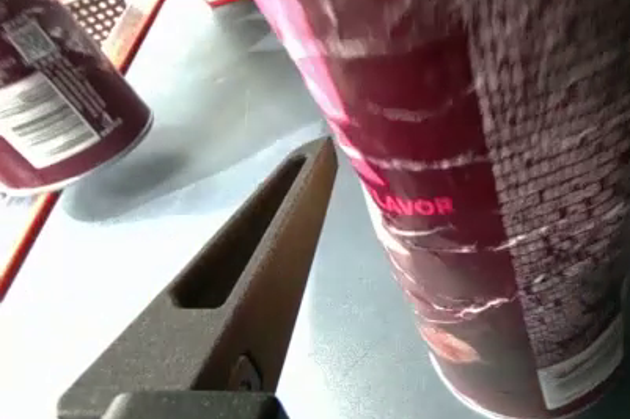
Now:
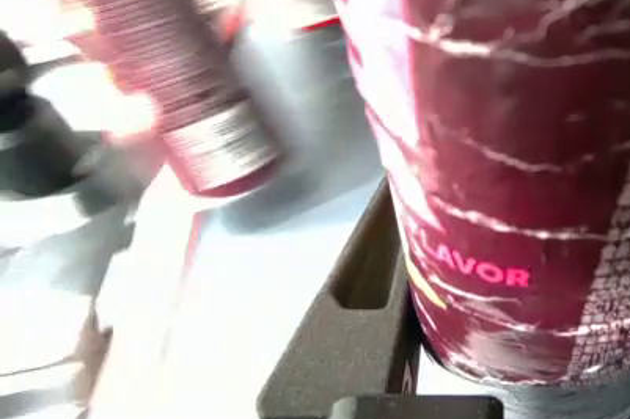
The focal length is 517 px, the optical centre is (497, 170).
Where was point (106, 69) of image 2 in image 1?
out of view
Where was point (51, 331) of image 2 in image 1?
out of view
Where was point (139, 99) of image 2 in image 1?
out of view
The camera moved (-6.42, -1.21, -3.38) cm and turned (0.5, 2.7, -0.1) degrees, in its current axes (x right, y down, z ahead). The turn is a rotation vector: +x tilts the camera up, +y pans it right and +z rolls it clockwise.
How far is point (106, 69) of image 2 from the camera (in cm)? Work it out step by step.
Match in image 1: out of view, so can't triangulate
Estimated depth ≈ 21.7 cm
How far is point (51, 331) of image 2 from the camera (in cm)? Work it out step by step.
Match in image 1: out of view, so can't triangulate
Estimated depth ≈ 39.7 cm
